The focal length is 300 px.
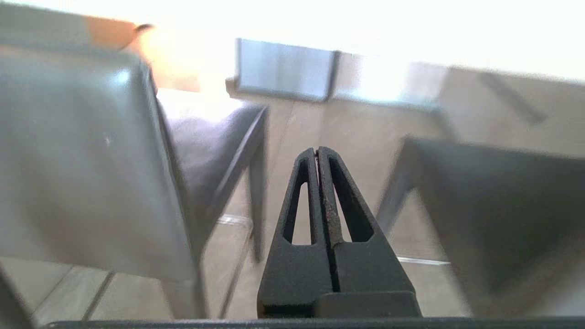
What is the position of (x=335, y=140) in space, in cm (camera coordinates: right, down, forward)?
(23.9, -14.8, 172.4)

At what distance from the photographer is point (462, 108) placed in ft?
5.337

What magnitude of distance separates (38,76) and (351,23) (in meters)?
0.210

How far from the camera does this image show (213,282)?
3.029ft

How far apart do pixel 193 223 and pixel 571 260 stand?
342 mm

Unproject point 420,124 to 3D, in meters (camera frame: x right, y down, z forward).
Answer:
(0.868, -0.282, 2.019)

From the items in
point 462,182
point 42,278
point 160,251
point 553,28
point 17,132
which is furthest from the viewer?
point 42,278

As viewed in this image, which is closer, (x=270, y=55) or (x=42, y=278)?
(x=42, y=278)

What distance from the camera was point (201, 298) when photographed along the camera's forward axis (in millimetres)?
415

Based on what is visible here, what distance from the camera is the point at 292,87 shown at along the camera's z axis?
204.9 cm

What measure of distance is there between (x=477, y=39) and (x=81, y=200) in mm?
344

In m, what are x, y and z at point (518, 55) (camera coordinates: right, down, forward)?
(0.139, -0.068, 0.179)

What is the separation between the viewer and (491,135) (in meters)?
1.310

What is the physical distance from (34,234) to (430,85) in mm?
2201

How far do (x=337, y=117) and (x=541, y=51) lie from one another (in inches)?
71.40

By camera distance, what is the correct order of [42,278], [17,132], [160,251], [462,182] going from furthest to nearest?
1. [42,278]
2. [462,182]
3. [160,251]
4. [17,132]

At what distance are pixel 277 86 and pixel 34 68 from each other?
1.930 m

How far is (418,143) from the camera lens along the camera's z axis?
1.941 ft

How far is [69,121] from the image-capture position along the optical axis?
21.6 cm

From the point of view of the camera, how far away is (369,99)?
7.077ft

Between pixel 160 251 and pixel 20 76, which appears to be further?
pixel 160 251

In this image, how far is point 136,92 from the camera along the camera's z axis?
201 millimetres

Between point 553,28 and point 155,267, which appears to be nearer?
point 553,28
